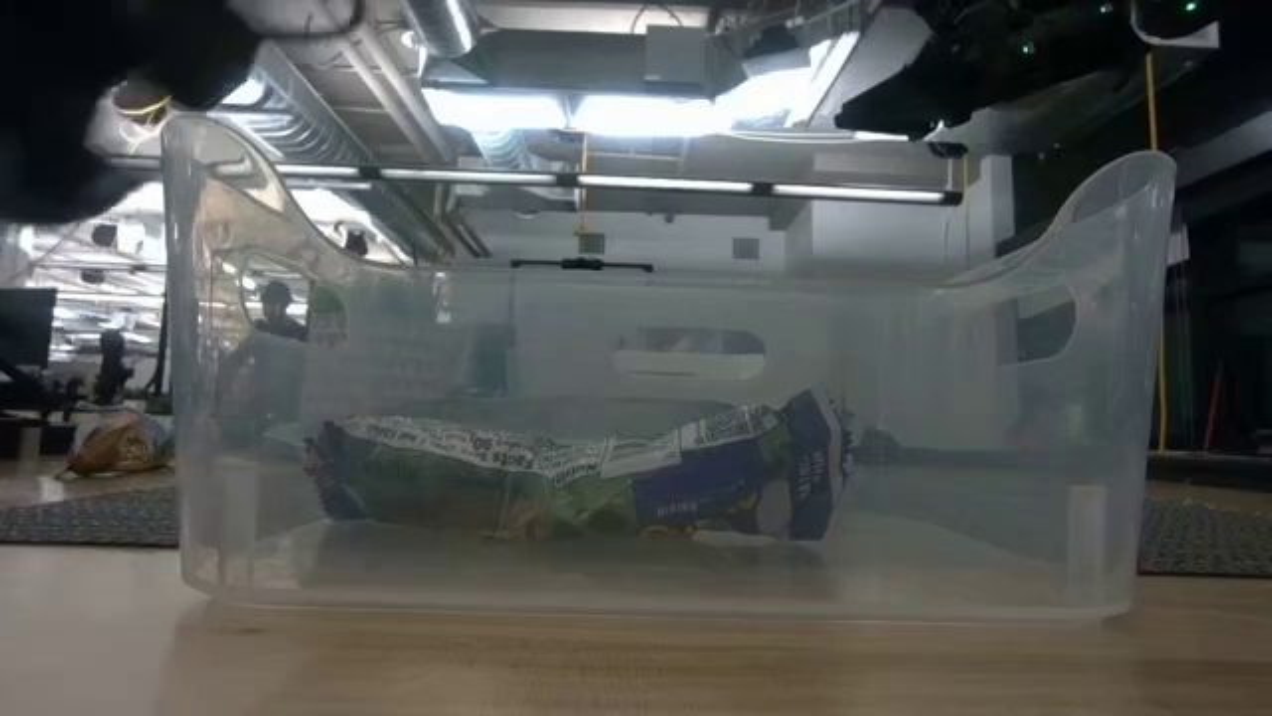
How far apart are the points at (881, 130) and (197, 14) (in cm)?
48.0
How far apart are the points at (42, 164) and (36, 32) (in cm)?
4.8
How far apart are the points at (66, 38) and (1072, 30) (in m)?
0.594
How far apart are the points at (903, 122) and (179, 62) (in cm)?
50.5
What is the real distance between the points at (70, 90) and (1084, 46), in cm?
60.4
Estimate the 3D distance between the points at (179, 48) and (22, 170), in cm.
10.1
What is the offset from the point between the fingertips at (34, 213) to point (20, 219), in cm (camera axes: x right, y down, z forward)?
-0.4, 0.2, -0.1
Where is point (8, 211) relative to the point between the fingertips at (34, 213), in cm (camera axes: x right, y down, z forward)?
-0.5, 0.0, -0.4
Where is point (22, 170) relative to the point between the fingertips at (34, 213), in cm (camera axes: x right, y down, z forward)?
0.3, -1.3, -0.8
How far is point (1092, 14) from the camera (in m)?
0.476
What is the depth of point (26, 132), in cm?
21.9
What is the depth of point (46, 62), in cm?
22.7
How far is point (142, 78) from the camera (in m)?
0.297
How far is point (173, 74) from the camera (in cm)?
29.8
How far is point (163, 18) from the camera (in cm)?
27.5
